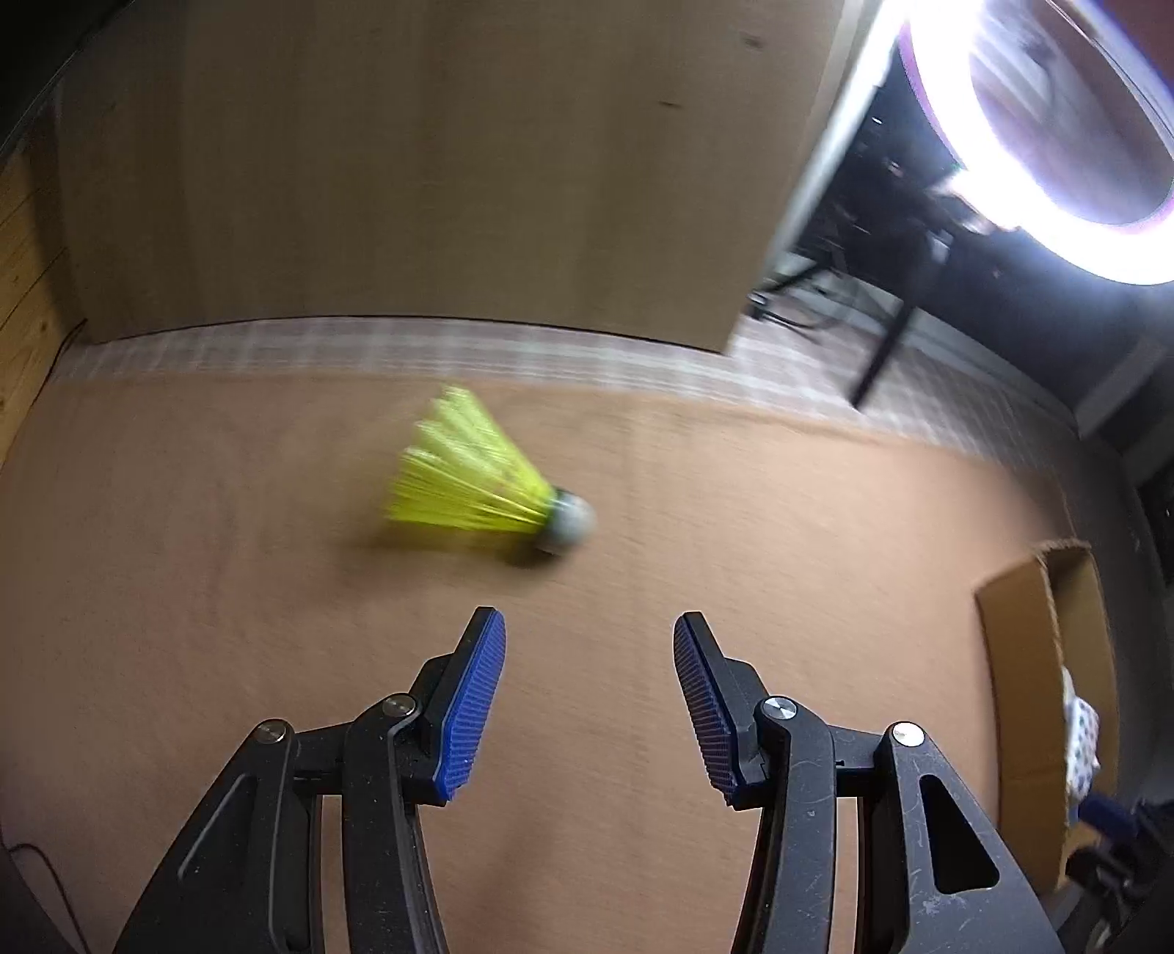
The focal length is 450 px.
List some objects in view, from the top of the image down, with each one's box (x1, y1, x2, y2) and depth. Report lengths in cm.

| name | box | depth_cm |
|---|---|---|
| black tripod | [748, 227, 953, 409] | 23.0 |
| yellow shuttlecock | [387, 387, 594, 553] | 16.0 |

